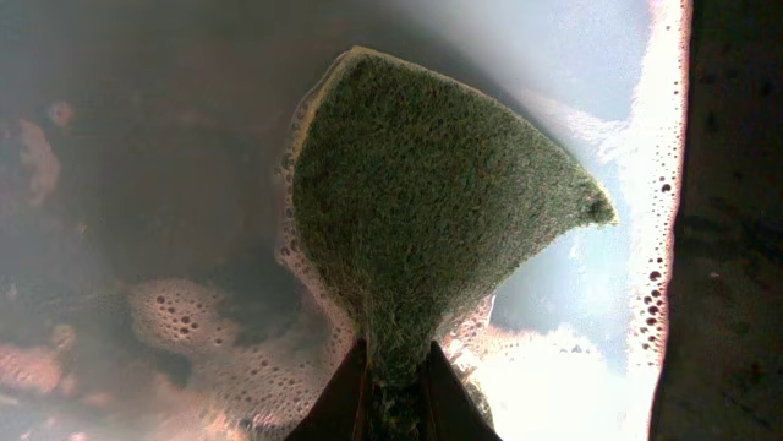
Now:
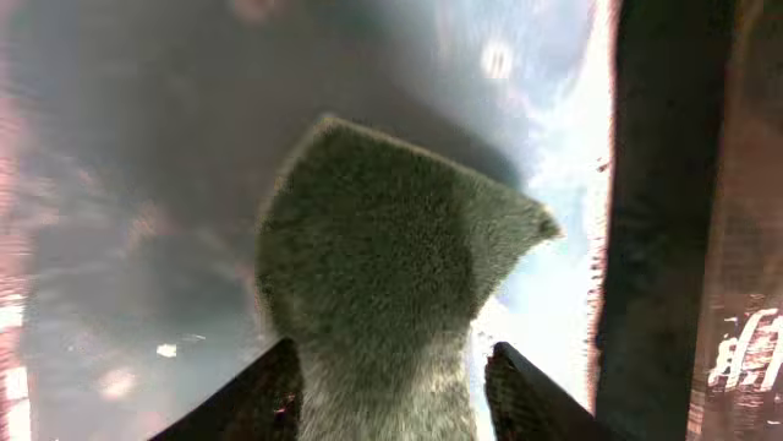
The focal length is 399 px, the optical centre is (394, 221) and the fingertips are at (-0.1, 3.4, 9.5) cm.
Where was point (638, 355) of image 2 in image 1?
[717, 397]
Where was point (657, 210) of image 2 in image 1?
[739, 219]
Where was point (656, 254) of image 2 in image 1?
[735, 273]
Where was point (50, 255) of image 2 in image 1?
out of view
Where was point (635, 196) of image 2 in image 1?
[711, 201]
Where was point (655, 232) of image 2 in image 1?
[735, 247]
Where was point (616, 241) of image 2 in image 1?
[681, 255]
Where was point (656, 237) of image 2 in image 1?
[736, 253]
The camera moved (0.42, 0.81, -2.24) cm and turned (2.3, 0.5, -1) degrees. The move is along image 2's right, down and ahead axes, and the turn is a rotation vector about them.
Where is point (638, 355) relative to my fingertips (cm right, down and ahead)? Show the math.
Same point in image 1: (717, 397)
Lens distortion: small
Without the rotation = (717, 397) rotated by (-2.3, -0.5, 1) degrees = (714, 421)
Shift in x = 714 - 638 = 76 px
Pixels from centre = 714 - 394 = 320 px
Depth = (focal length · move right - pixels from centre · move ahead) / shift = (399 · 0.42 - 320 · (-2.24)) / 76 = (167.58 - (-716.8)) / 76 = 884.38 / 76 = 11.6 cm
Right of the camera = (x - centre x) · depth / focal length = (638 - 394) · 11.6 / 399 = 7.1 cm
Down from the camera = (y - centre y) · depth / focal length = (355 - 221) · 11.6 / 399 = 3.9 cm
Offset = (right, down, depth) - fingertips = (7.1, 3.9, 11.6) - (-0.1, 3.4, 9.5) = (7.2, 0.5, 2.1) cm
Is that point where the fingertips would close? no
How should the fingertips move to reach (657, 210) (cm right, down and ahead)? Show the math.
Same point in image 1: (739, 219)
Lens distortion: small
Without the rotation = (739, 219) rotated by (-2.3, -0.5, 1) degrees = (733, 241)
Shift in x = 733 - 657 = 76 px
Pixels from centre = 733 - 394 = 339 px
Depth = (focal length · move right - pixels from centre · move ahead) / shift = (399 · 0.42 - 339 · (-2.24)) / 76 = (167.58 - (-759.36)) / 76 = 926.94 / 76 = 12.2 cm
Right of the camera = (x - centre x) · depth / focal length = (657 - 394) · 12.2 / 399 = 8.0 cm
Down from the camera = (y - centre y) · depth / focal length = (210 - 221) · 12.2 / 399 = -0.3 cm
Offset = (right, down, depth) - fingertips = (8.0, -0.3, 12.2) - (-0.1, 3.4, 9.5) = (8.1, -3.7, 2.7) cm
Is that point where the fingertips would close? no
